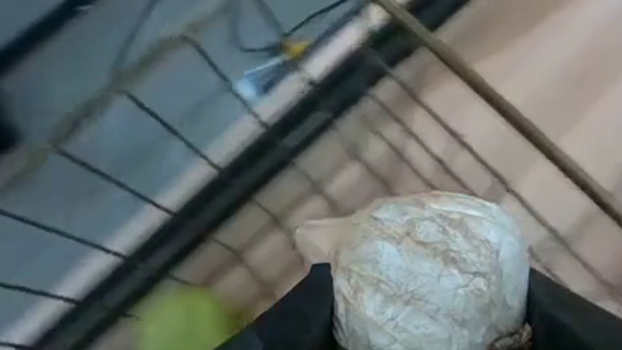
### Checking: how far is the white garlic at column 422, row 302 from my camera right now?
About 3.0 inches.

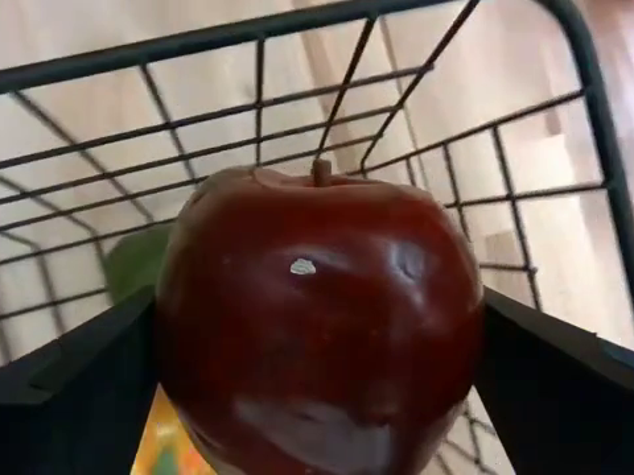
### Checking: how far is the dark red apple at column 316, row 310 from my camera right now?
About 3.0 inches.

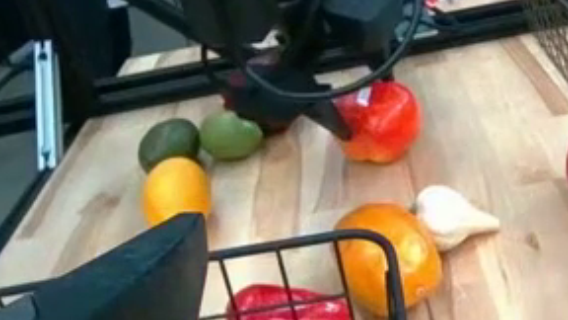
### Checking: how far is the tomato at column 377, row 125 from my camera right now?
About 21.4 inches.

